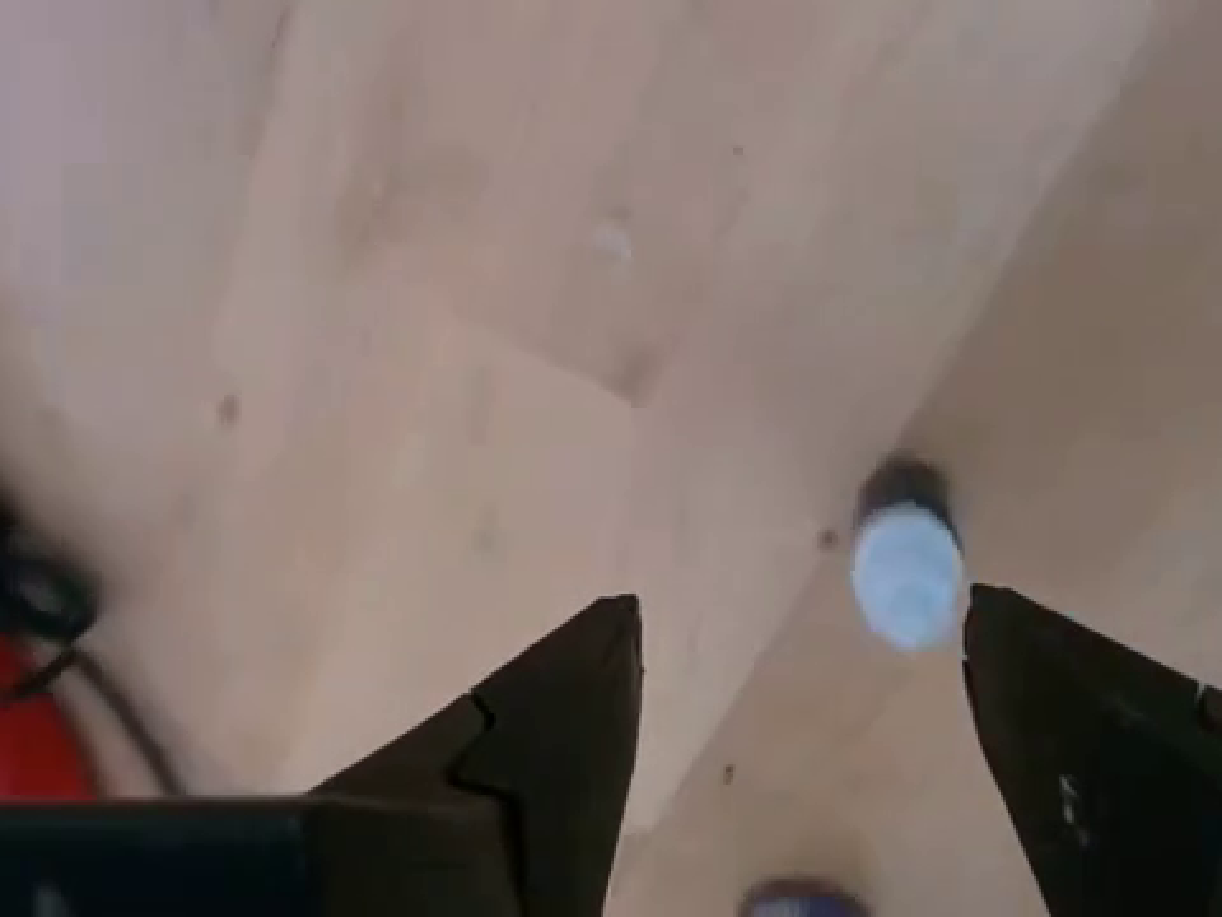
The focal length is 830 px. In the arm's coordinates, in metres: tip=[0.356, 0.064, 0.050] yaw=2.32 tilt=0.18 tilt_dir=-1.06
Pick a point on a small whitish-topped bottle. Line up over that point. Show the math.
Small whitish-topped bottle: at (907, 566)
Going straight down, the gripper lands at: (824, 466)
Offset right in the image ~ 0.017 m
Offset up in the image ~ -0.007 m
Image right, in the arm's axes = (cos(yaw), sin(yaw)) = (cos(2.32), sin(2.32)) = (-0.681, 0.732)
Image up, in the arm's axes = (-sin(yaw), cos(yaw)) = (-0.732, -0.681)
Move = offset right * image right + offset up * image up = 0.017 * (-0.681, 0.732) + (-0.007) * (-0.732, -0.681) = (-0.006, 0.017) m
New position = tip + move = (0.356, 0.064) + (-0.006, 0.017) = (0.350, 0.081) m
Length of the move = sqrt((-0.006)**2 + 0.017**2) = 0.018 m
Lined up before moving (within 0.02 m)? 0.018 < 0.02, so yes
